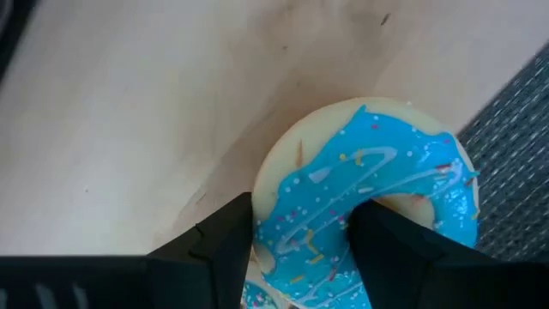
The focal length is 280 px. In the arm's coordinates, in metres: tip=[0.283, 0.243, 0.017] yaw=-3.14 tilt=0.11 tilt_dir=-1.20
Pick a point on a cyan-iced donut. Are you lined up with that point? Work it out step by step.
Cyan-iced donut: pixel (377, 163)
Spot straight below the gripper: (302, 205)
Offset right in the image ≈ 0.021 m
Offset up in the image ≈ 0.024 m
Image right, in the arm's axes = (cos(yaw), sin(yaw)) = (cos(-3.14), sin(-3.14)) = (-1.000, -0.002)
Image up, in the arm's axes = (-sin(yaw), cos(yaw)) = (0.002, -1.000)
Move = offset right · image right + offset up · image up = 0.021 · (-1.000, -0.002) + 0.024 · (0.002, -1.000) = (-0.021, -0.024) m
Target = tip + move = (0.283, 0.243) + (-0.021, -0.024) = (0.262, 0.219) m
Distance to move = √((-0.021)² + (-0.024)²) = 0.032 m
Lined up (within 0.02 m)? 0.032 ≥ 0.02, so no
